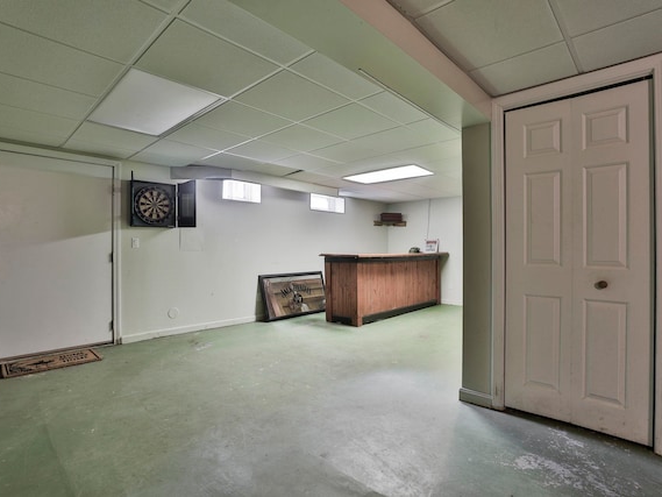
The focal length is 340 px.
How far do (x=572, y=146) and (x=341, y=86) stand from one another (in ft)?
5.48

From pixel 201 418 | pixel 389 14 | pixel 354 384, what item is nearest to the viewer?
pixel 389 14

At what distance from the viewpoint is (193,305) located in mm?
5064

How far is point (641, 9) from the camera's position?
164 cm

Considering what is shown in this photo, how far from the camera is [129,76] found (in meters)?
2.35

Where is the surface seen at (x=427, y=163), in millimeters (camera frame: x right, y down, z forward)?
(1349, -1185, 4698)

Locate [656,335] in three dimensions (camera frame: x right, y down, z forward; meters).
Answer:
(1.96, 0.53, 2.01)

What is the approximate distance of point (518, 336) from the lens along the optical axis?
98.9 inches

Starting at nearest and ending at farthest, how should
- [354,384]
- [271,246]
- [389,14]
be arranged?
[389,14], [354,384], [271,246]

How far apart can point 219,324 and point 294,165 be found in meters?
2.71

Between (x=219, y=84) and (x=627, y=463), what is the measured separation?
11.5ft

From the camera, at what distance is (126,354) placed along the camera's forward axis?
398cm

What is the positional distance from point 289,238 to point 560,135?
4.75 metres

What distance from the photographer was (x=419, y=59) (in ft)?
6.07

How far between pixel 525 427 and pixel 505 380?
34cm

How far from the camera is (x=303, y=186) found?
6.17 meters

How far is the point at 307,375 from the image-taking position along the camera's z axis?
130 inches

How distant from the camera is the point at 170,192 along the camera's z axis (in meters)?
4.80

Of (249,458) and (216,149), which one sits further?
(216,149)

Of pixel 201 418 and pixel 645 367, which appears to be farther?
pixel 201 418

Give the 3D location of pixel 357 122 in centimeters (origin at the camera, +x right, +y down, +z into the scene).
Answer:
(26, -119, 321)

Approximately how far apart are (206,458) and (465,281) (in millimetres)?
2229

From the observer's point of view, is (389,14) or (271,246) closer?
(389,14)
